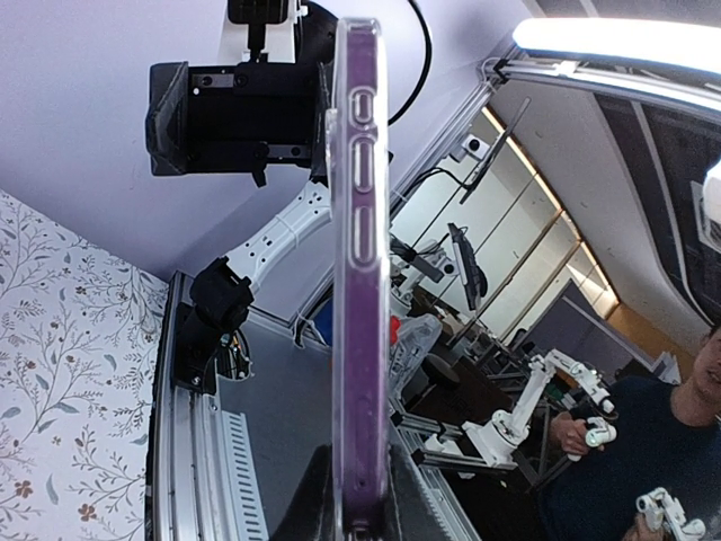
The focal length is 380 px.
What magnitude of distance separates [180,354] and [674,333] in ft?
21.769

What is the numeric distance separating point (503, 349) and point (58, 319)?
146.99 inches

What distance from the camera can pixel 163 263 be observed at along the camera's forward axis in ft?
2.232

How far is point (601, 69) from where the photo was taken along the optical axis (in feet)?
1.518

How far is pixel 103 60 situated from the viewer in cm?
48.4

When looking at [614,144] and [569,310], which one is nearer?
[614,144]

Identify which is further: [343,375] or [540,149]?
[540,149]

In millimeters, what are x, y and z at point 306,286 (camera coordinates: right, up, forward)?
(-111, -45, 840)

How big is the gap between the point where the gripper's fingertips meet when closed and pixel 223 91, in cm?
20.9

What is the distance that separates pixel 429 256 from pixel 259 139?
2.271 feet

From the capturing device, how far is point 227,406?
505 millimetres

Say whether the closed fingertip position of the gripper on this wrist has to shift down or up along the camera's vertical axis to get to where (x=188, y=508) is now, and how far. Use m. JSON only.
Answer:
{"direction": "down", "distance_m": 0.202}

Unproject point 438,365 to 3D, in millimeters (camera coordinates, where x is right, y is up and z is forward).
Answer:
(552, -674, 2510)

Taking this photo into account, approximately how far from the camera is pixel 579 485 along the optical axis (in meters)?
0.744

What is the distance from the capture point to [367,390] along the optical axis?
0.070 meters

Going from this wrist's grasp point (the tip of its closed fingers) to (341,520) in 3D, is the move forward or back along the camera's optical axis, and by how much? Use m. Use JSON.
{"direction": "back", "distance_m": 0.027}

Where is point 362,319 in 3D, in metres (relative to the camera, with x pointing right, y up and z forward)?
(0.001, -0.010, 0.072)

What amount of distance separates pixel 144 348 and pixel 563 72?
776 millimetres

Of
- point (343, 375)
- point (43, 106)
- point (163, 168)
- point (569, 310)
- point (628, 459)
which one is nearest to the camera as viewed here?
point (343, 375)

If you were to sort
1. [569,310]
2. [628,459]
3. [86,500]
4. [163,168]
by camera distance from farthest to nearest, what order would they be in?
[569,310] > [628,459] > [86,500] > [163,168]

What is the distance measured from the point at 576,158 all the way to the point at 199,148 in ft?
14.038

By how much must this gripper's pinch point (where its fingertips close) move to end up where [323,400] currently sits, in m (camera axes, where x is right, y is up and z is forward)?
(-0.063, -0.201, 0.598)

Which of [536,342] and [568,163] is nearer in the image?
[536,342]

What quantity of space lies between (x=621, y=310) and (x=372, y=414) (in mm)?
7007

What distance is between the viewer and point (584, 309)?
127.96 inches

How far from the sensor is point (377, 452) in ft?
0.225

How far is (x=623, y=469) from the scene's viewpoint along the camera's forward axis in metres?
0.669
